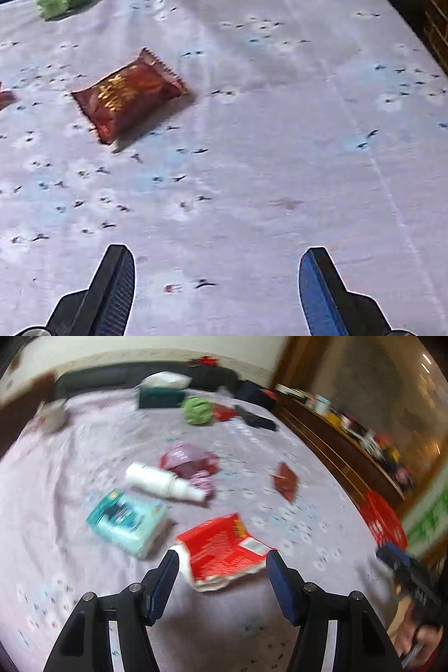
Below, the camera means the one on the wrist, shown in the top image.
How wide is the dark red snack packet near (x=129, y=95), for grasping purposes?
3.8 centimetres
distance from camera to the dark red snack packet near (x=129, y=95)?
27.0 centimetres
